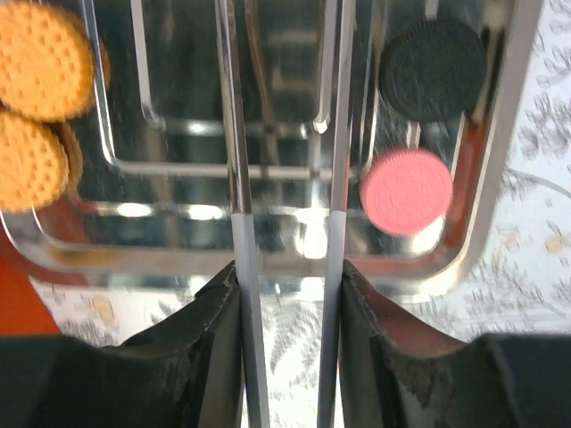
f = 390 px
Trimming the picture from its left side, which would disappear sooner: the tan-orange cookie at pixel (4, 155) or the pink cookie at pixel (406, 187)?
the tan-orange cookie

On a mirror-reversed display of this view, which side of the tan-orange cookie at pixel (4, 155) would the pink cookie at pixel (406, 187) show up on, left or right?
left

